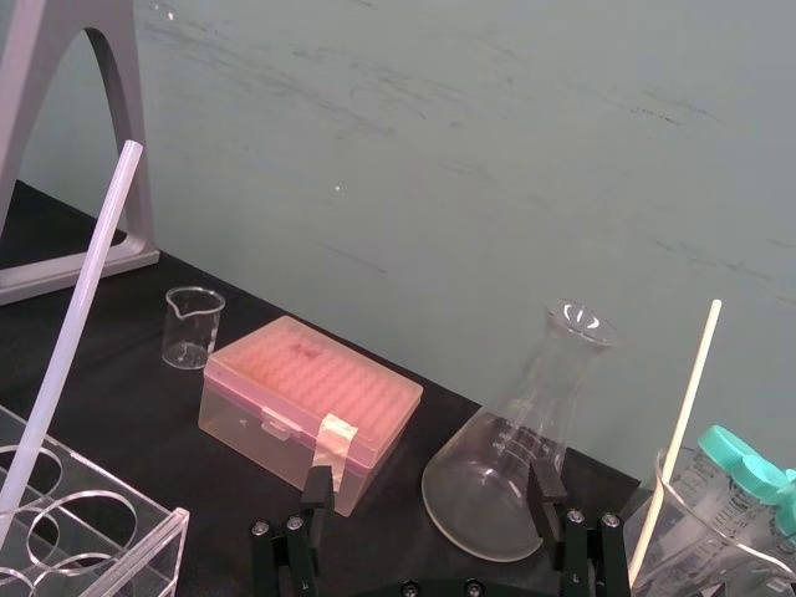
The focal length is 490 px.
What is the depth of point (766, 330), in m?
0.57
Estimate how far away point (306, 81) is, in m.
0.66
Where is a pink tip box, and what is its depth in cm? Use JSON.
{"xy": [286, 376], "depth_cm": 29.9}
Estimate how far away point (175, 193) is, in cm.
78.8
